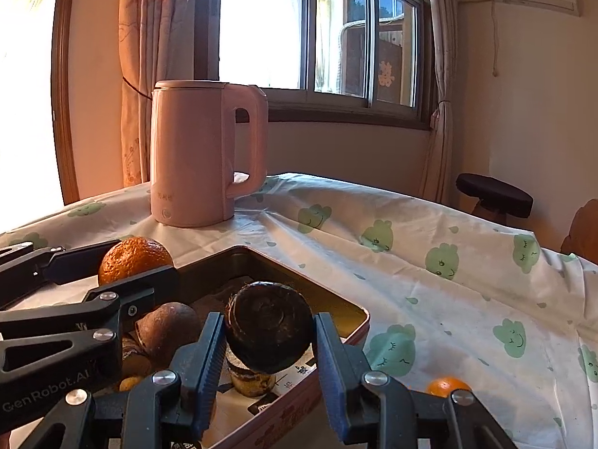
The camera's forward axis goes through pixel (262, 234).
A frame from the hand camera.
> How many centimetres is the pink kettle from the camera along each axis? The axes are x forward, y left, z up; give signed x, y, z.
(42.0, 10.4, 7.7)
